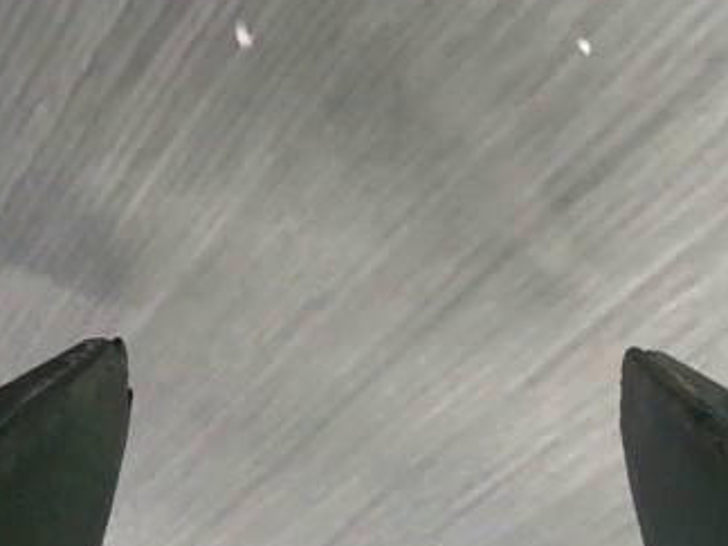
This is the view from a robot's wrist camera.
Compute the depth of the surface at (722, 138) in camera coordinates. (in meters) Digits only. 0.14
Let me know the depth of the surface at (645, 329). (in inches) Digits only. 7
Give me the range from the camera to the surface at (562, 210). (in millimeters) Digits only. 151
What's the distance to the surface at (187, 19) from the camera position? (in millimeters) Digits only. 124
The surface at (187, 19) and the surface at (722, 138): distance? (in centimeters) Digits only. 8
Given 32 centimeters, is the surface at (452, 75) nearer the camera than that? yes
